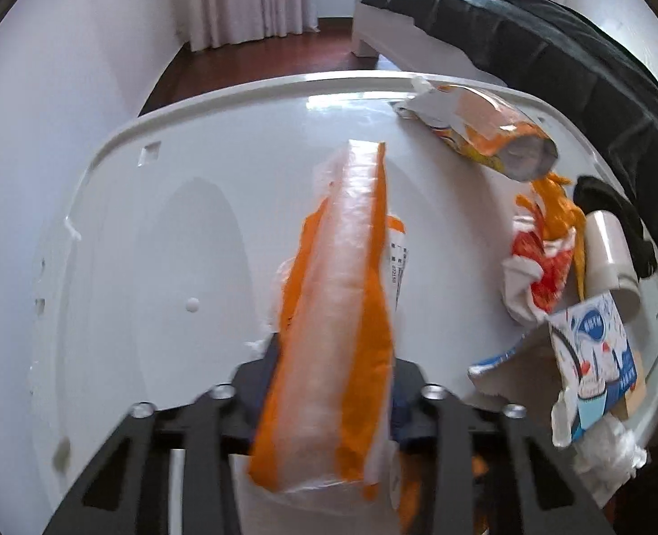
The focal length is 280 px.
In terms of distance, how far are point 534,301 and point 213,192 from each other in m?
0.198

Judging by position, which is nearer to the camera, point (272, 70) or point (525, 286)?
point (525, 286)

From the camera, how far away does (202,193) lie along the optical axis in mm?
164

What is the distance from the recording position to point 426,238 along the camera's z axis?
153 mm

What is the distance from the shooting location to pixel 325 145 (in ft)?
0.612

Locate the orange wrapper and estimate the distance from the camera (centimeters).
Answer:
(341, 306), 8.6 centimeters

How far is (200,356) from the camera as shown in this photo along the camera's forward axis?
118mm

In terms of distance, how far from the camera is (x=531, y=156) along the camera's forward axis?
12.8 centimetres

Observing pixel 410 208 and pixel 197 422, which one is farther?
pixel 410 208

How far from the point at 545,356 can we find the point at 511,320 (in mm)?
57

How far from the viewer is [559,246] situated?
126 mm

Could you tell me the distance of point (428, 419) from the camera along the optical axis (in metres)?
0.068

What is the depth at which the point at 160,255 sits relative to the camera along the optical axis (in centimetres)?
14.2

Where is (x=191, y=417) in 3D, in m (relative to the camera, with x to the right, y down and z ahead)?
(-0.040, 0.043, 0.064)

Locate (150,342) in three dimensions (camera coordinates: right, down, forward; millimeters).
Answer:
(-93, 39, 119)

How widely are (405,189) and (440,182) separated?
0.096ft

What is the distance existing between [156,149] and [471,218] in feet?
0.825

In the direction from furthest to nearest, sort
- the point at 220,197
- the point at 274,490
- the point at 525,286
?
the point at 220,197, the point at 525,286, the point at 274,490
